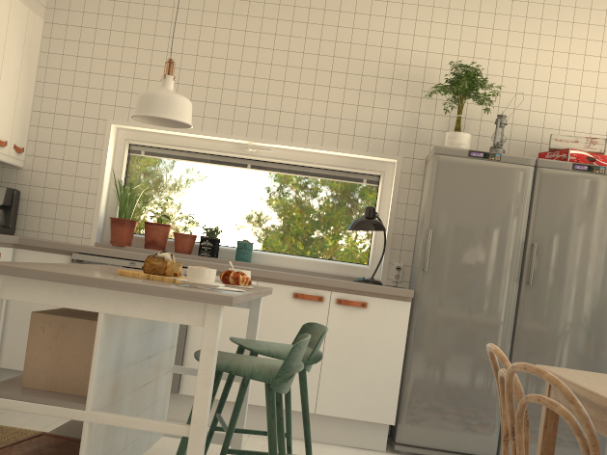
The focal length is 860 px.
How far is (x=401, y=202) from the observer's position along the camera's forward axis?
5.37m

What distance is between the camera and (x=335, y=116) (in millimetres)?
5416

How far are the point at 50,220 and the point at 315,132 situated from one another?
5.85ft

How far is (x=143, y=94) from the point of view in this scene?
123 inches

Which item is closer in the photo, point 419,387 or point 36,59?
point 419,387

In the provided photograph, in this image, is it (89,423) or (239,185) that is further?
(239,185)

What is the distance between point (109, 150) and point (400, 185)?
187cm

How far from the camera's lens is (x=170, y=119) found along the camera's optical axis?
3091 mm

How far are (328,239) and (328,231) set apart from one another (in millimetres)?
50

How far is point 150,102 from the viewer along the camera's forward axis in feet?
10.2

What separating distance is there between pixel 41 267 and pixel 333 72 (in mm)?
3125

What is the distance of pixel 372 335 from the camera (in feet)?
15.7

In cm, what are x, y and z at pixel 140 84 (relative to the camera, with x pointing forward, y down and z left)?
(548, -92, 104)

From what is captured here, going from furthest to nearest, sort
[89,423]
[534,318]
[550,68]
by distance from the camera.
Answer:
[550,68] > [534,318] > [89,423]

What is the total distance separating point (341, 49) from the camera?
5.44 metres

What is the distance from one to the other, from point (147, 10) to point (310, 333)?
2.85 metres

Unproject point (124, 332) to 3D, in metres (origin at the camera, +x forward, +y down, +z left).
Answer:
(2.83, 0.35, 0.60)

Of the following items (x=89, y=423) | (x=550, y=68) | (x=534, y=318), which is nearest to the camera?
(x=89, y=423)

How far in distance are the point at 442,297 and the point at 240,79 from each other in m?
1.89

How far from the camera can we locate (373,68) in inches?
213

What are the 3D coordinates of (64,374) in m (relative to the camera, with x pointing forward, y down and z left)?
(2.67, 0.46, 0.76)

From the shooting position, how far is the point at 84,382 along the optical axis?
267cm

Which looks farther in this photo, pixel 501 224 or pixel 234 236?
pixel 234 236
